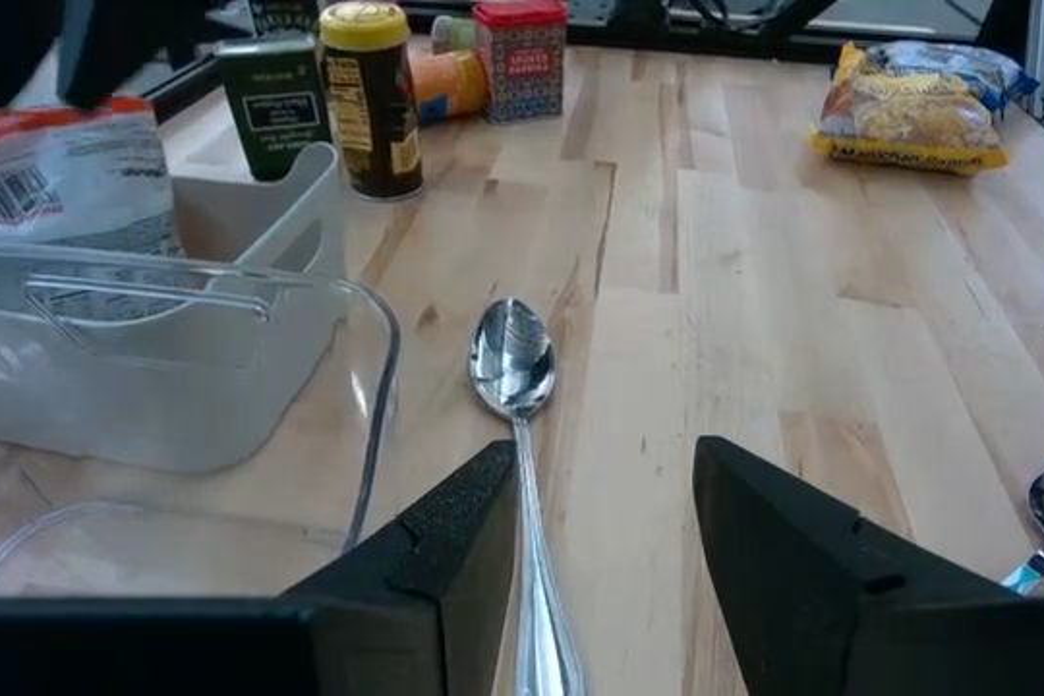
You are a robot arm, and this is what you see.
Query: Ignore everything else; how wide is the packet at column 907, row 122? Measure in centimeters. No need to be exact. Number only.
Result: 7
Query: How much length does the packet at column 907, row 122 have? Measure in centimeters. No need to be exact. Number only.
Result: 12
